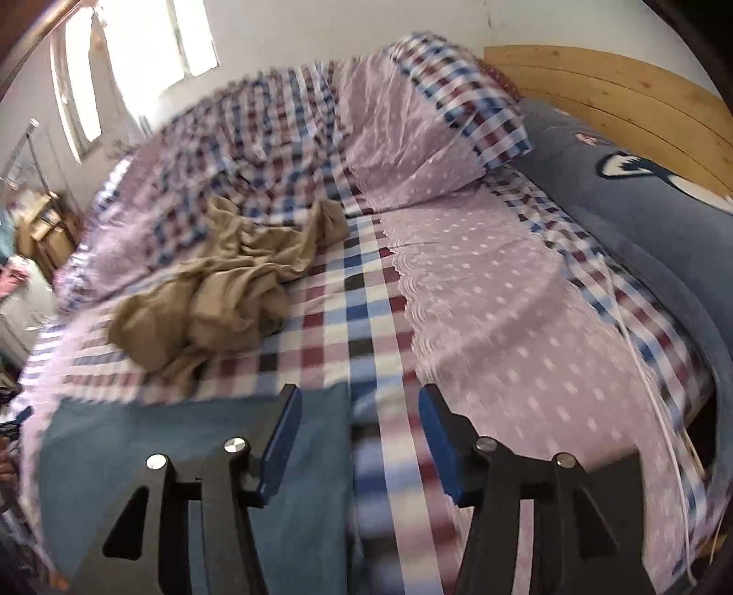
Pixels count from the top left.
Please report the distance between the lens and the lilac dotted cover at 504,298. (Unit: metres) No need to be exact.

around 0.28 metres

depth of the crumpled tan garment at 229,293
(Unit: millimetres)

around 271 millimetres

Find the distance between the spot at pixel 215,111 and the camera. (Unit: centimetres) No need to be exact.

around 57 centimetres

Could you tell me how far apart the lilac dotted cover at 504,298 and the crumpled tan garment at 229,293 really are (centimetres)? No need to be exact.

around 30 centimetres

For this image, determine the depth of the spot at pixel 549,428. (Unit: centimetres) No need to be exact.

around 17 centimetres

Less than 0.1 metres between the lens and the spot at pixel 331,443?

no

